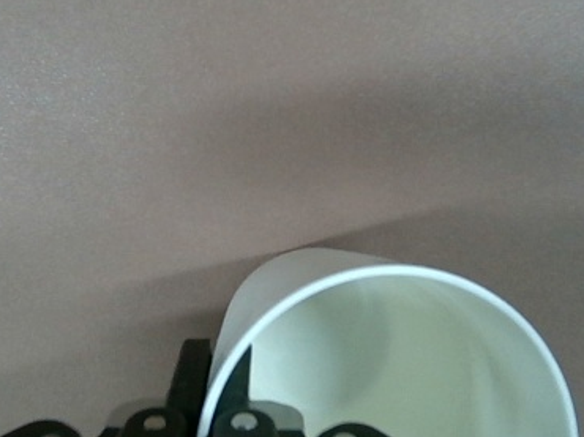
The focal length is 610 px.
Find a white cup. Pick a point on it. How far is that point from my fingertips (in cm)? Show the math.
Where the fingertips would meet: at (214, 399), depth ≈ 16.4 cm
White cup: at (411, 351), depth ≈ 18.3 cm
Forward = object depth - fingertip depth = 18.3 - 16.4 = 1.9 cm
Right of the fingertips ≈ 5.8 cm
Down from the fingertips ≈ -0.7 cm
Total distance = √(forward² + right² + down²) = √(1.9² + 5.8² + (-0.7)²) = 6.1 cm
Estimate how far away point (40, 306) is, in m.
0.197
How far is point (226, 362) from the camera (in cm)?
12.2
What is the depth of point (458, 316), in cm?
16.4
